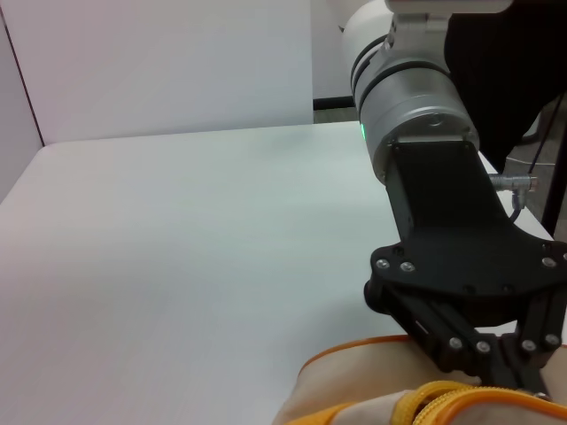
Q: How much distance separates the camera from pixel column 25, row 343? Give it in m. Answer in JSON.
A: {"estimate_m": 0.471}
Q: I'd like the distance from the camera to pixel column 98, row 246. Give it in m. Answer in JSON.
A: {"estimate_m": 0.583}
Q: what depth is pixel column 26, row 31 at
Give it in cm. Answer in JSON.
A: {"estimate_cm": 72.8}
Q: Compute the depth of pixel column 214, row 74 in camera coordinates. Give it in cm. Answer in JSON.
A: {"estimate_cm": 78.1}
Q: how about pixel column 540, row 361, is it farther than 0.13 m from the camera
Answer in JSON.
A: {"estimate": true}
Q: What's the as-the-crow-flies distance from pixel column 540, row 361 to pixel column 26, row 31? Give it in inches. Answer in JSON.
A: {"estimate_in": 29.4}
